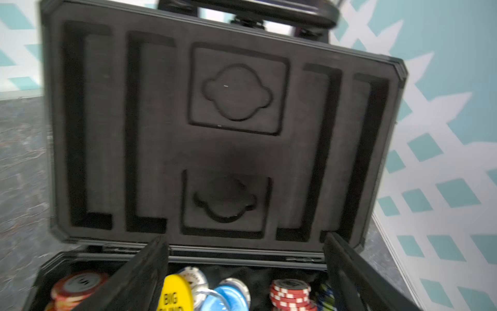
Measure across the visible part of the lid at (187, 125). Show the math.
True size ≈ 33.3 cm
Opposite edges: (49, 120), (390, 133)
Size in pixels = √((390 − 49)² + (133 − 120)²) = 341 px
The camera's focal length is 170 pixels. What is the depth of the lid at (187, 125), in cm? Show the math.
Depth = focal length × true size / size in pixels = 170 × 33.3 / 341 = 16.6 cm
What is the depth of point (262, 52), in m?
0.16
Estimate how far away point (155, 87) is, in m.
0.17
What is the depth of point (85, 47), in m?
0.16
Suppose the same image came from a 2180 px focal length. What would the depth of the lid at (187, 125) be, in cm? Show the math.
Depth = focal length × true size / size in pixels = 2180 × 33.3 / 341 = 212.9 cm
